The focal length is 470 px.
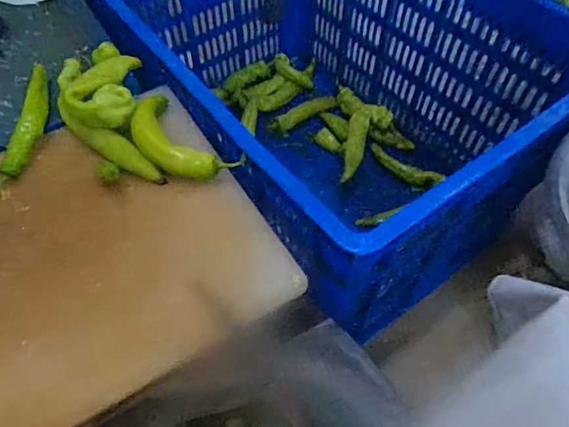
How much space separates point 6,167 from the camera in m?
0.536

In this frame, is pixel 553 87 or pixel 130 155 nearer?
pixel 130 155

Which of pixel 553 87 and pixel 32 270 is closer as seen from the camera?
pixel 32 270

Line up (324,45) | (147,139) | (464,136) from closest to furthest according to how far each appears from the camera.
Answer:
1. (147,139)
2. (464,136)
3. (324,45)

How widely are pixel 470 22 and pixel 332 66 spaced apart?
1.213 ft

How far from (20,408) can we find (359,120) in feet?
2.501

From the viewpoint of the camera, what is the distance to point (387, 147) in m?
1.008

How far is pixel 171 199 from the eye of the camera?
55.2cm

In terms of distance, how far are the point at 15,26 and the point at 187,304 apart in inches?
20.78

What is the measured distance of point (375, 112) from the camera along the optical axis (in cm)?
97.1

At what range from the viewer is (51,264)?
0.506 metres

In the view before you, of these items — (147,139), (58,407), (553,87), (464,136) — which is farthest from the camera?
(464,136)

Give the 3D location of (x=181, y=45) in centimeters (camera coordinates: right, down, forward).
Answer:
(-20.7, -33.8, 93.8)

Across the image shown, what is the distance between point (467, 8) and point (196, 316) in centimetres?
61.9

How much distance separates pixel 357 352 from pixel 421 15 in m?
0.581

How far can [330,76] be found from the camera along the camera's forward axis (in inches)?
42.97

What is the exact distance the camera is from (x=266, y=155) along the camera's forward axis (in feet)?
1.610

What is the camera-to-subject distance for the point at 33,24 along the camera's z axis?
708mm

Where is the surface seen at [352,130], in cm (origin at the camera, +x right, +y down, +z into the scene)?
(13.5, -16.7, 94.7)

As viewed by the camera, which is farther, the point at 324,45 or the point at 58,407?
the point at 324,45

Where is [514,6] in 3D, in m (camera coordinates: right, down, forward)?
(0.326, -0.294, 0.679)

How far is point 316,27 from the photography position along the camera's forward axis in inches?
41.03

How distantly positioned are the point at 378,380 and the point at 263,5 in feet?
2.587
